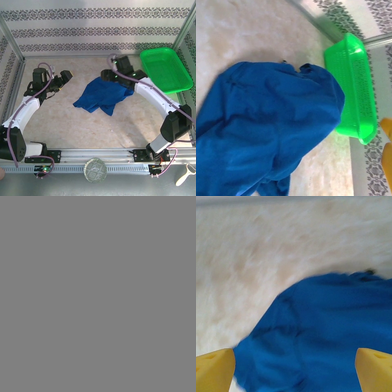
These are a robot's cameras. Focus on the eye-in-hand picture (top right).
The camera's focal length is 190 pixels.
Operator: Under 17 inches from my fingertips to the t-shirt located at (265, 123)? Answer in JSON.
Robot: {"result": true}
